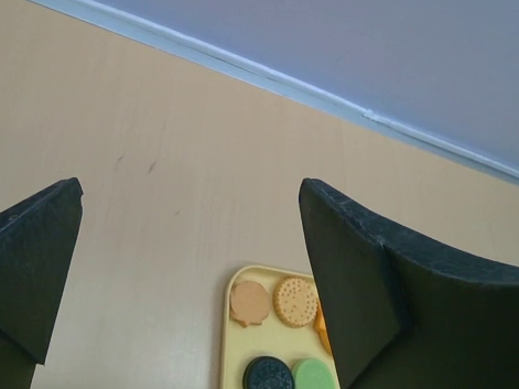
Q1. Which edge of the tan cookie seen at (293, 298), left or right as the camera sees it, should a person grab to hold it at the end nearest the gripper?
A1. left

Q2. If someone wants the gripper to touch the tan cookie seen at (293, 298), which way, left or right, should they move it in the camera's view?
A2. right

